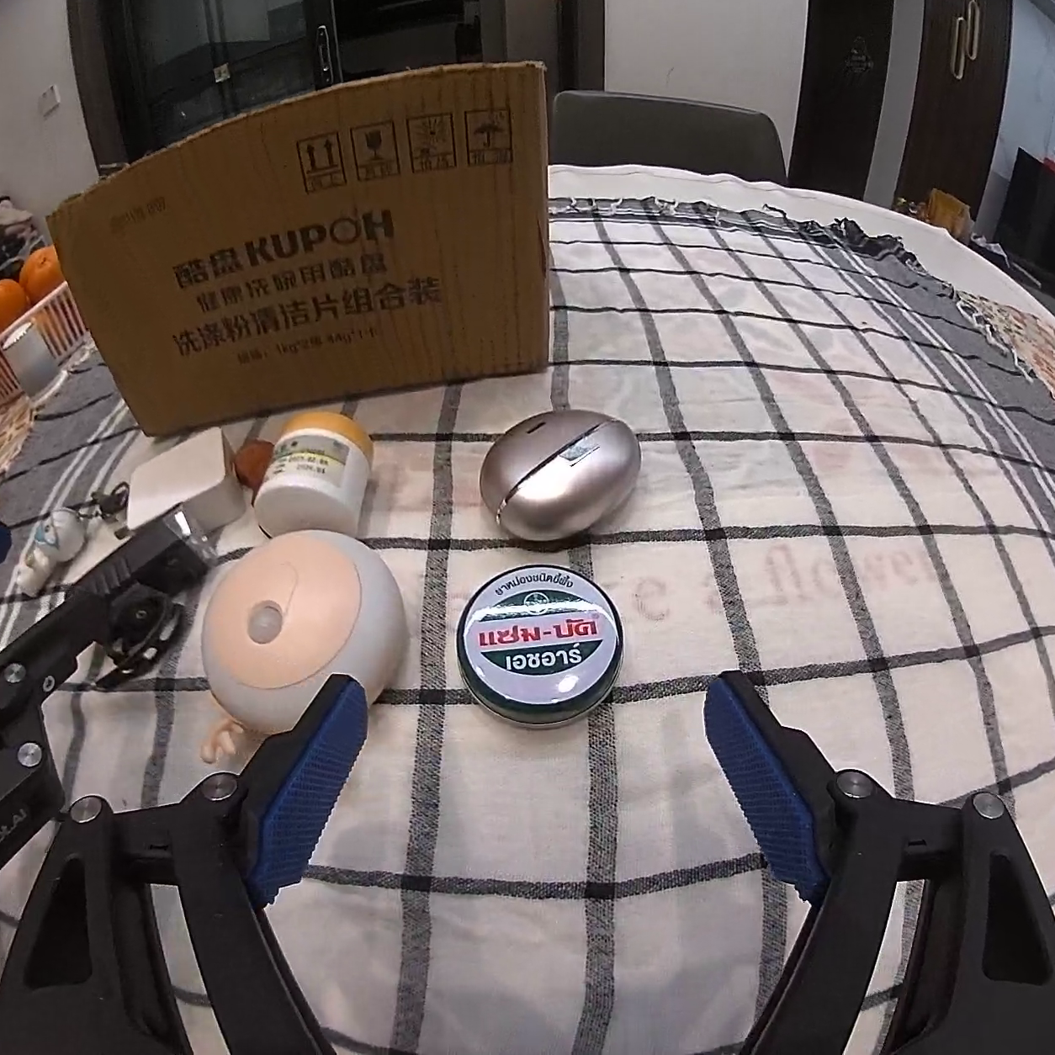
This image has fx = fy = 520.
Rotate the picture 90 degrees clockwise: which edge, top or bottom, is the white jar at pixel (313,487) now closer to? top
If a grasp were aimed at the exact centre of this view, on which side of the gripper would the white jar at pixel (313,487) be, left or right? left
